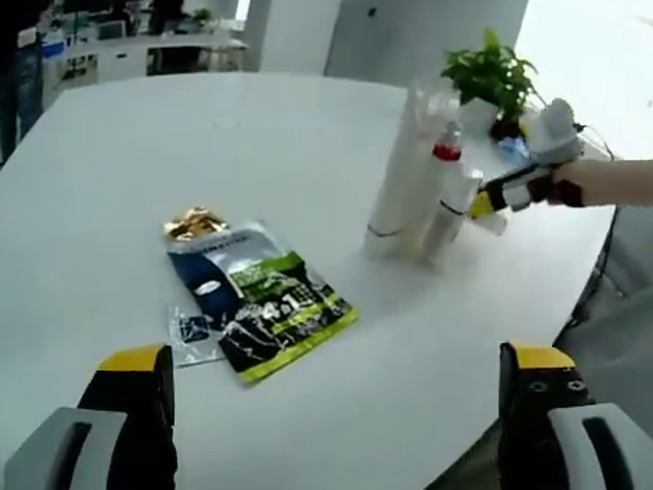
For this image, determine the depth of the green-and-blue sachet pack at column 255, row 296. Answer: It's about 25.8 centimetres away.
Can you tell how far the potted plant at column 486, row 79 is from the camera? Answer: Estimated at 77.6 centimetres.
Which is farther out, the spot at pixel column 421, row 165 or the small gold packet at column 190, row 224? Answer: It would be the small gold packet at column 190, row 224.
Pick the farther one: the spot at pixel column 225, row 378 or the spot at pixel column 410, row 43. Answer: The spot at pixel column 410, row 43 is further away.
Is the spot at pixel column 379, row 469 nearer the camera than the spot at pixel column 271, row 391 is? Answer: yes
How far does the camera sit from the spot at pixel column 198, row 199? Answer: The depth is 34.8 centimetres.
